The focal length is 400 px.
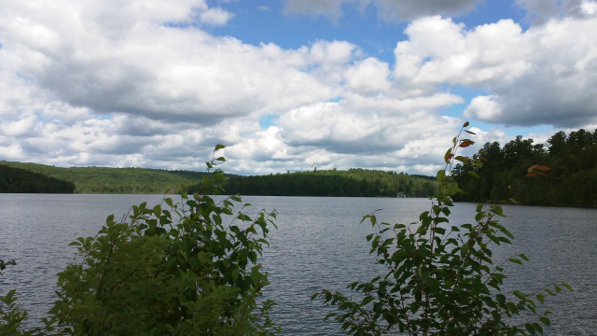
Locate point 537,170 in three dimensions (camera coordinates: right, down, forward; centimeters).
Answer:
(233, 2, 386)

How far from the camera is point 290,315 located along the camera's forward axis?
701 inches

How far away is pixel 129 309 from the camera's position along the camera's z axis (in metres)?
3.11

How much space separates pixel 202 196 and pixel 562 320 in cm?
2054

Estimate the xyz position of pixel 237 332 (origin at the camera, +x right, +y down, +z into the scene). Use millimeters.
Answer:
(-531, 1431, 3443)

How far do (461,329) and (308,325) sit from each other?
1316cm

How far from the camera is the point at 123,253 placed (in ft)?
10.6

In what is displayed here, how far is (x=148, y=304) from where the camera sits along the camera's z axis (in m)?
3.43

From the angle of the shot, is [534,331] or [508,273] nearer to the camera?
[534,331]

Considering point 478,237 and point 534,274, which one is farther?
point 534,274

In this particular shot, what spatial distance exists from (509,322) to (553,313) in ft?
16.4

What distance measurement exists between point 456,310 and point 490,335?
19.6 inches

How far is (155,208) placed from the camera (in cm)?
440

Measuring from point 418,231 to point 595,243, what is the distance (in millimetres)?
50380

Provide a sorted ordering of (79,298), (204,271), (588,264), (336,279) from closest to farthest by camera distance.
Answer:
(79,298)
(204,271)
(336,279)
(588,264)

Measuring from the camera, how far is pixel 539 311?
19.7m

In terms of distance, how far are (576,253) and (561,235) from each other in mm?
14461

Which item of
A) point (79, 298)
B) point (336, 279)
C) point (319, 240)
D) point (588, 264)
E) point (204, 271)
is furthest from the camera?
point (319, 240)

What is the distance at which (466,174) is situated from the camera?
16.3 feet

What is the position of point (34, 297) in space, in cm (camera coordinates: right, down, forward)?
(-1354, 664, 2036)

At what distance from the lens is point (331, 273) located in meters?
26.4

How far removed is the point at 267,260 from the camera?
3028 cm

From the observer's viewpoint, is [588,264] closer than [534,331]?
No
